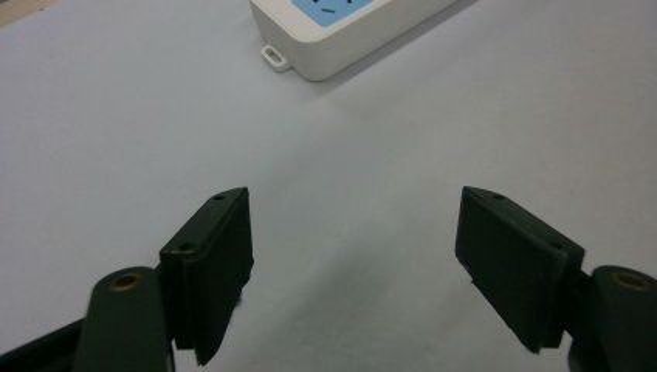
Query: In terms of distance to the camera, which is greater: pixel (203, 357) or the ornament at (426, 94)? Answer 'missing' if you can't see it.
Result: missing
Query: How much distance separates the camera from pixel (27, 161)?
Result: approx. 193 millimetres
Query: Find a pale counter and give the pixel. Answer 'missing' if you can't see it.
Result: (116, 140)
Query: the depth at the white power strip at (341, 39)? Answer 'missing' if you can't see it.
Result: approx. 178 millimetres
